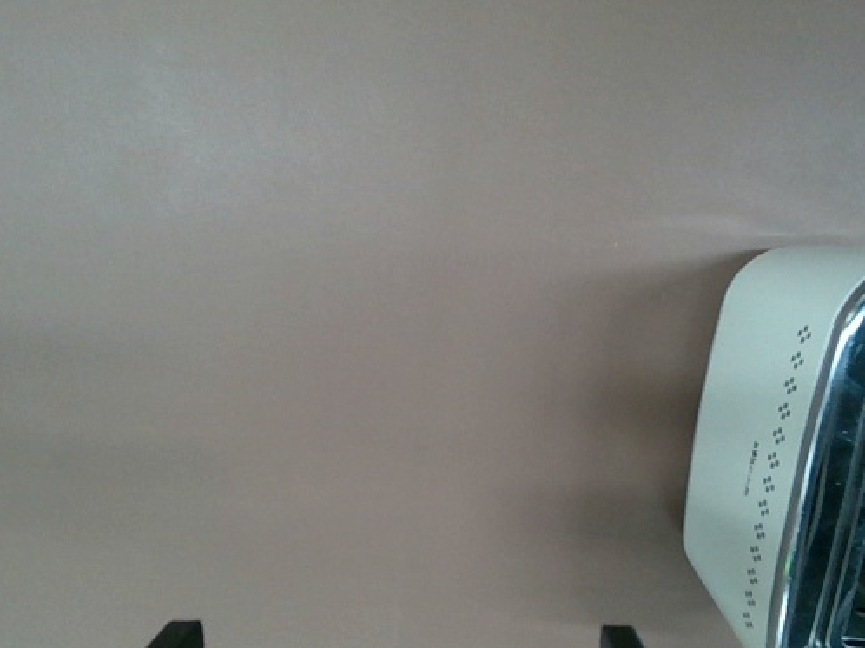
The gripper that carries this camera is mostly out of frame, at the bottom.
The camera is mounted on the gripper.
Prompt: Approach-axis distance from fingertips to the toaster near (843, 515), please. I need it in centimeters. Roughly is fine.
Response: 15 centimetres

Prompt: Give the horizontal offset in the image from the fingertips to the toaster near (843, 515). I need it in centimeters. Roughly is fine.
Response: 20 centimetres to the right

